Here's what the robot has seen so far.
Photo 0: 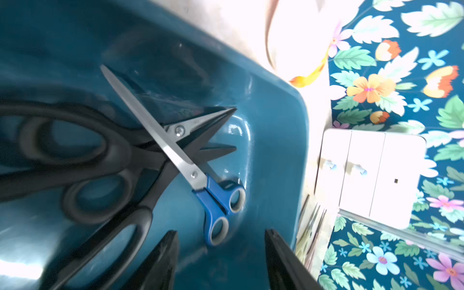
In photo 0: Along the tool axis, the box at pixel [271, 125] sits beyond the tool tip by 3.3 in.
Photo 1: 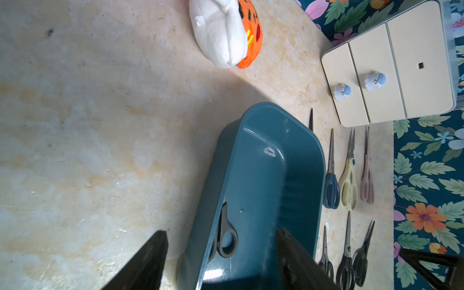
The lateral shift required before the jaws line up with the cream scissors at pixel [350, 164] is 12.2 in to the right.
